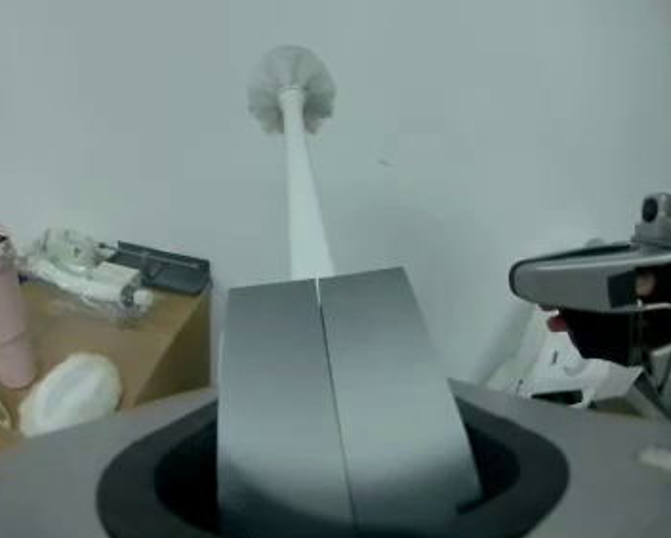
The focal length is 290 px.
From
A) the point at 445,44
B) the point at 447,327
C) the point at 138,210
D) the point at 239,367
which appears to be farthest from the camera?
the point at 447,327

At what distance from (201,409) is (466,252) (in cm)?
81.2

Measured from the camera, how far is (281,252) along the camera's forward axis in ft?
2.438

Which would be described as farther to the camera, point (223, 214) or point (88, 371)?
point (223, 214)

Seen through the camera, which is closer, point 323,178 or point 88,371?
point 88,371

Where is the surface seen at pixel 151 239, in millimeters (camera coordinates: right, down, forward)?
(-508, -74, 708)

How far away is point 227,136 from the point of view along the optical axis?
0.615m

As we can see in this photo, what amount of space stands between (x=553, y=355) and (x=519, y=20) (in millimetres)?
919

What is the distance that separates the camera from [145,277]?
658mm

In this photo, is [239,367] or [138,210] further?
[138,210]

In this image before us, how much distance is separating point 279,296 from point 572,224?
103.6 centimetres

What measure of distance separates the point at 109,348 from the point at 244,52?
0.700m

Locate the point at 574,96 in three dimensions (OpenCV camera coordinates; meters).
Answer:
(0.710, -0.484, 0.614)

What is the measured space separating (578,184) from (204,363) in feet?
4.133

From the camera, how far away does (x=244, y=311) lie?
4.08 inches

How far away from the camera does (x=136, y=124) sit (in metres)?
0.584

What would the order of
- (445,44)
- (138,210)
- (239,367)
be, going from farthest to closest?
(138,210)
(445,44)
(239,367)

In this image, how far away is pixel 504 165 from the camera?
0.682m

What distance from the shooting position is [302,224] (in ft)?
0.421

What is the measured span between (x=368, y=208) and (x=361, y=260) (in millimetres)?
141

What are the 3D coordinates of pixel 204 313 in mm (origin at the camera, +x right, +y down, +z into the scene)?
(-349, 125, 731)

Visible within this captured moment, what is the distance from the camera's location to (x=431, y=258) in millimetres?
777

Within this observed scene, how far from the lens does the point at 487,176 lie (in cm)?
69.2
